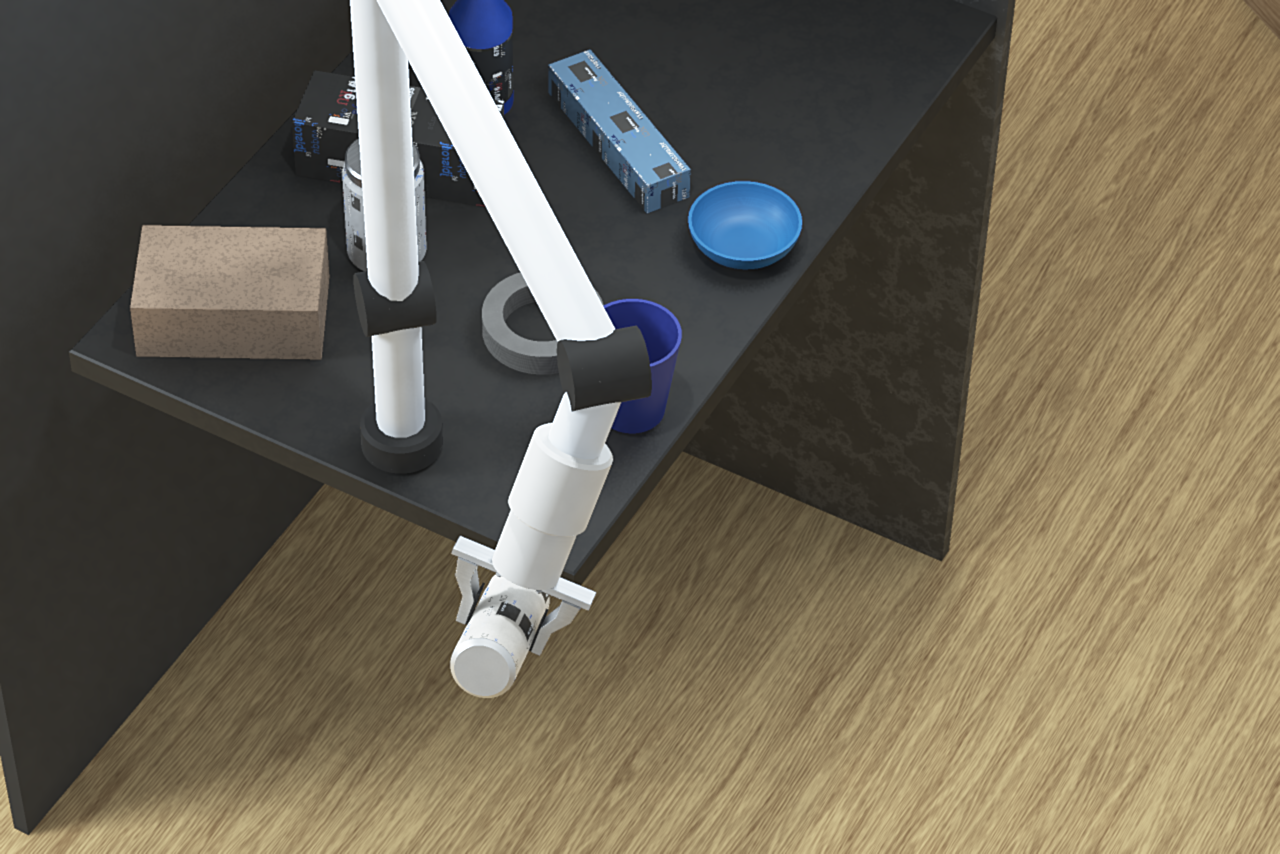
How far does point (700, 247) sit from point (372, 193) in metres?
0.484

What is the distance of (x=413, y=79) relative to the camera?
141.38 inches

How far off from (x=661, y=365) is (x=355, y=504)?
3.982ft

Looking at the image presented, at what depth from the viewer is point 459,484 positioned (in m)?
3.223

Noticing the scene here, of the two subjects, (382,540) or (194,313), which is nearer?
(194,313)

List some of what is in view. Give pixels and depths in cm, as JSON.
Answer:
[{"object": "bowl", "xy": [745, 224], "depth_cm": 345.1}]

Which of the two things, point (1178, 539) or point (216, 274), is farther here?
point (1178, 539)

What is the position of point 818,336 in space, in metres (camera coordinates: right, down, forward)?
(0.207, -0.105, 4.140)

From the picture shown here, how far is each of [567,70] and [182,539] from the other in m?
0.840

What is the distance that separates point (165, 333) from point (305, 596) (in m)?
0.987

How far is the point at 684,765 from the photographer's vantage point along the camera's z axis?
13.396 ft

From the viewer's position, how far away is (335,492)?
4.357 metres

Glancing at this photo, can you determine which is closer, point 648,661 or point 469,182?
point 469,182

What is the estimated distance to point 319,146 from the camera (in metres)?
3.457

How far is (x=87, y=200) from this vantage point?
3575 millimetres

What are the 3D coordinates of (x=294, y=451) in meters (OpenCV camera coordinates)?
(-0.314, 0.022, 3.250)

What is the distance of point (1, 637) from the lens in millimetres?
3765

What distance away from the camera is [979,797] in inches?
159.79
